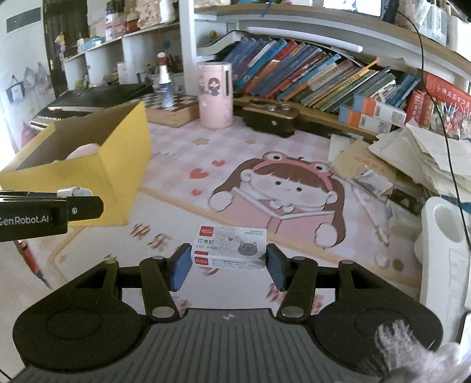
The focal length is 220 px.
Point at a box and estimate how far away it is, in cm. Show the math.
Position in the image: (218, 246)
Edge pixels: (227, 268), (230, 226)
Apparent size = √((230 − 227)² + (268 − 226)²) = 42 px
Actual size ≈ 2.9 cm
Distance = focal length × actual size ÷ apparent size = 220 × 2.9 ÷ 42 = 15.2 cm
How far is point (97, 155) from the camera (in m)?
0.218
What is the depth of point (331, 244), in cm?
26.1
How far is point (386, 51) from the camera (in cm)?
40.9
